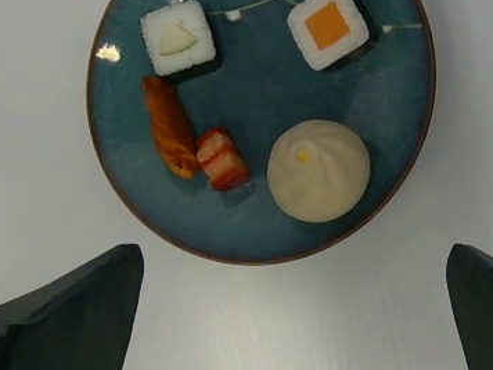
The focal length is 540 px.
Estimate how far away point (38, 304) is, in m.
0.101
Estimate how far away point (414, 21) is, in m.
0.302
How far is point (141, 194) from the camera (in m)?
0.339
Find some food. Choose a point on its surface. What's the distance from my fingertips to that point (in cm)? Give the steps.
Where the fingertips would meet: pixel (292, 258), depth ≈ 14.9 cm
Food: pixel (320, 172), depth ≈ 28.7 cm
Ahead = object depth − fingertip depth = 28.7 − 14.9 = 13.8 cm
Right of the fingertips ≈ 1.3 cm
Down from the fingertips ≈ -2.7 cm
Distance = √(ahead² + right² + down²) = √(13.8² + 1.3² + (-2.7)²) = 14.1 cm
